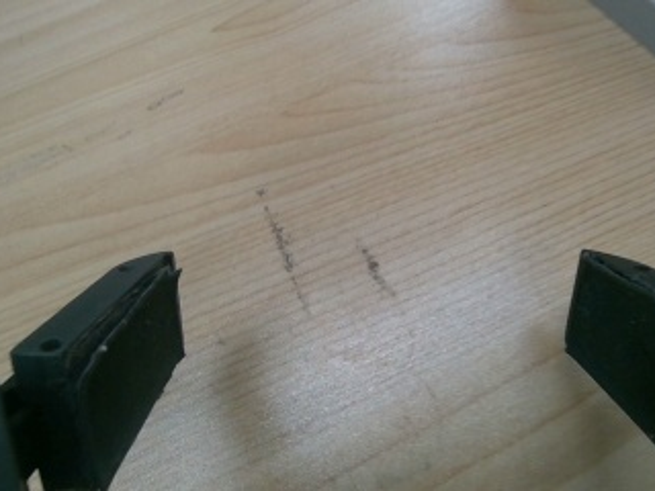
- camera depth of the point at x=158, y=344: 8 cm.
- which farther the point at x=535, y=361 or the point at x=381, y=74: The point at x=381, y=74.
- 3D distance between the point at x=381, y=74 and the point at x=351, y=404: 11 cm.
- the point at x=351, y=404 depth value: 11 cm.
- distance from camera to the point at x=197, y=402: 11 cm.
